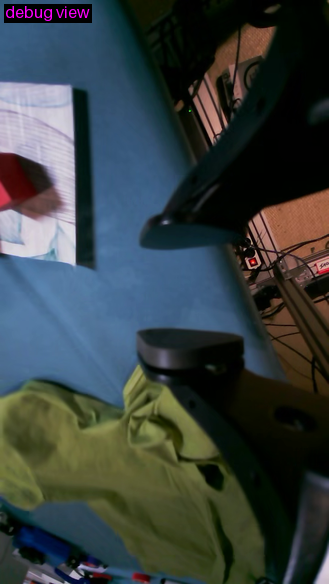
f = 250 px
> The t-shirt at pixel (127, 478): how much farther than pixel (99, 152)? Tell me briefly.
0.173 meters.
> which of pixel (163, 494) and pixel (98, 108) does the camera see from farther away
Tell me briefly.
Pixel (163, 494), I'd say.
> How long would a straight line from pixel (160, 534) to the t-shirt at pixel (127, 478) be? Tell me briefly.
Best guess: 0.162 meters.
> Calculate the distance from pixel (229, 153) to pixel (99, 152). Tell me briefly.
Around 0.146 meters, point to point.
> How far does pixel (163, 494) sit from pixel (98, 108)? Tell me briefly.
It's about 0.443 meters.
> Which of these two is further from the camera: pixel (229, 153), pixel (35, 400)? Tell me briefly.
Pixel (35, 400) sits farther back.
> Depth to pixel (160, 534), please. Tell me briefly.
About 0.413 meters from the camera.
